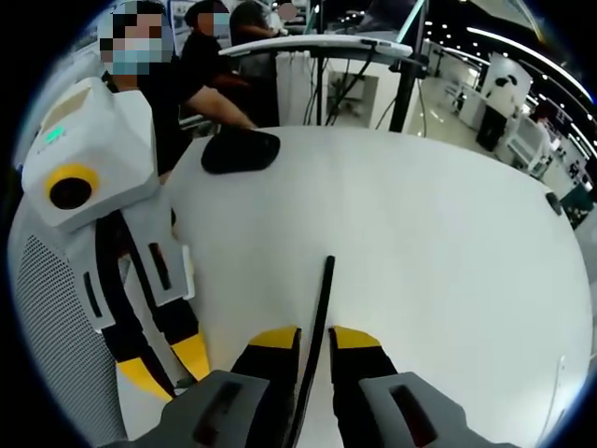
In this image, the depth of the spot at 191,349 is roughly 8 centimeters.
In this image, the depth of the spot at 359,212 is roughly 18 centimeters.
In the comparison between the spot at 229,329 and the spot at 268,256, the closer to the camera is the spot at 229,329.
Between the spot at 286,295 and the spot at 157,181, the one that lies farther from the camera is the spot at 286,295.
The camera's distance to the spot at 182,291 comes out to 9 centimeters.
